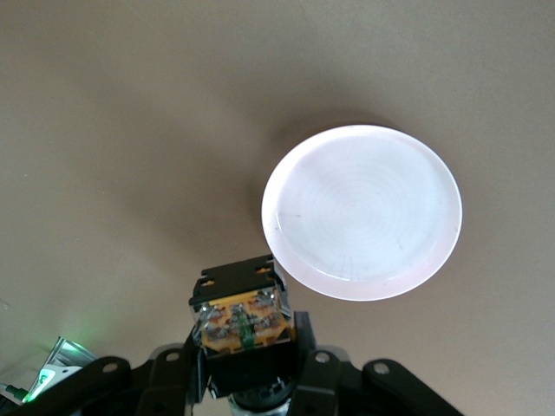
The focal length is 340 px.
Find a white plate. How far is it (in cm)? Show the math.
Position in the image: (362, 207)
Edge pixels: (262, 213), (461, 213)
Size in the image = 461 - 262 = 199 px
Actual size ≈ 18.4 cm
Distance = focal length * actual size / size in the image = 340 * 18.4 / 199 = 31.4 cm
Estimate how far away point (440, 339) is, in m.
0.380
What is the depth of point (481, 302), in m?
0.349
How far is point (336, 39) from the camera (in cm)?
27.4
